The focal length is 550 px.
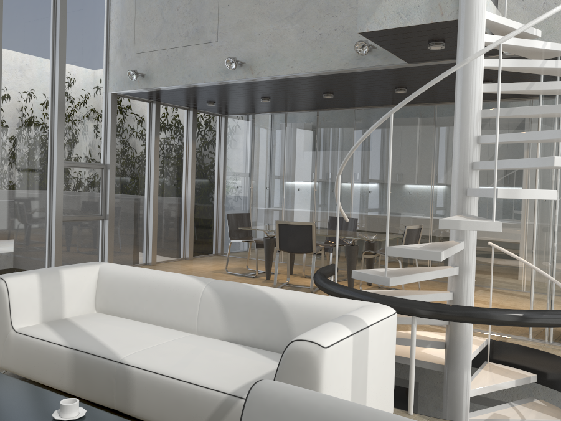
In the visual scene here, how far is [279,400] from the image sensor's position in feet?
5.87

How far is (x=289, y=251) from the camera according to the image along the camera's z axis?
23.8 feet

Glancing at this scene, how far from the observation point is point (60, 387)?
11.0ft

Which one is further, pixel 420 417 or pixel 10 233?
pixel 10 233

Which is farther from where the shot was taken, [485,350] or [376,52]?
[376,52]

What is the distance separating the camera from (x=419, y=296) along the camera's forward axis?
13.5 feet

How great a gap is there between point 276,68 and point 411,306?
13.3 feet

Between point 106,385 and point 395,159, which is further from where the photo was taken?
point 395,159

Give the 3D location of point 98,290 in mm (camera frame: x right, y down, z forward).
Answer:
(-1387, 610, 4200)

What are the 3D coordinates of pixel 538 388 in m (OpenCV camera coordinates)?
(2.73, 1.89, 5.92)

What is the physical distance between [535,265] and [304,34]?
3.52m

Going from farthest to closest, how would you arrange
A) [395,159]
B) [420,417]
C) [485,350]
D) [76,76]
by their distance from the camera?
1. [395,159]
2. [76,76]
3. [485,350]
4. [420,417]

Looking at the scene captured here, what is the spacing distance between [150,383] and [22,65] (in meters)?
5.65

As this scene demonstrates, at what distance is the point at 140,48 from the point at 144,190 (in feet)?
7.59

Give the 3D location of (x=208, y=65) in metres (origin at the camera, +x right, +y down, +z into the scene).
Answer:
(-0.95, -1.90, 7.18)

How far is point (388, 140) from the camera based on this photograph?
8749 millimetres

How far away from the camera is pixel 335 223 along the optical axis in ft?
28.5

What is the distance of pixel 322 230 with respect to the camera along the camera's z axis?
8.10 m

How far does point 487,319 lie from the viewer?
3213mm

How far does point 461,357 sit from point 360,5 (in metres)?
2.97

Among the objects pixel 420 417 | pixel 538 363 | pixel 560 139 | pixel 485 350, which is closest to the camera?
pixel 420 417

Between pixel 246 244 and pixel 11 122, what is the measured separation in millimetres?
4667

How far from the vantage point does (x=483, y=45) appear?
4180 mm
